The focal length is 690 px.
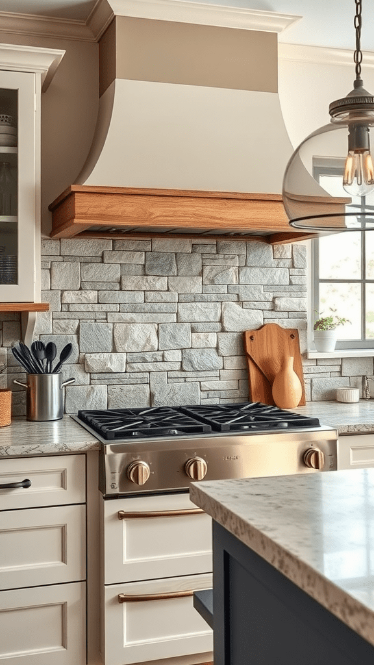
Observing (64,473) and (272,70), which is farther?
(272,70)

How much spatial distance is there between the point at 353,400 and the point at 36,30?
2284 millimetres

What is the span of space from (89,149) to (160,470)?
1531 mm

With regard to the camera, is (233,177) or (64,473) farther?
(233,177)

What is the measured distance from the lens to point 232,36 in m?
3.12

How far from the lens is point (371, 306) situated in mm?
3732

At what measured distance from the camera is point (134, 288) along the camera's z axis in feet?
10.6

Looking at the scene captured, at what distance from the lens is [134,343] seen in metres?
3.22

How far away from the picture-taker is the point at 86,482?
2529mm

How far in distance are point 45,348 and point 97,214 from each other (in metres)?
0.66

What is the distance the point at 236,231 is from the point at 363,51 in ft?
4.26

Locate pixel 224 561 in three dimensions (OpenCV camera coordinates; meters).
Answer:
(0.08, 0.48, 1.44)

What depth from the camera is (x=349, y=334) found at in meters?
3.71

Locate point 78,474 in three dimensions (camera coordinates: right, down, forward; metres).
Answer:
(-0.40, 0.52, 2.52)

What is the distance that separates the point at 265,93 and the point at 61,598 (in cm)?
229

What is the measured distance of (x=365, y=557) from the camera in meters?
1.01

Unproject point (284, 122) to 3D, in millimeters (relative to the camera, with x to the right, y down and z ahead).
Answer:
(442, -956, 3143)

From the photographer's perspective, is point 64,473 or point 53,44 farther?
point 53,44

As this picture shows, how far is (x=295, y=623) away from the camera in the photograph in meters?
1.13

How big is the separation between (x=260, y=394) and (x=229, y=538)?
6.45 ft

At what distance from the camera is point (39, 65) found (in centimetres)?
280
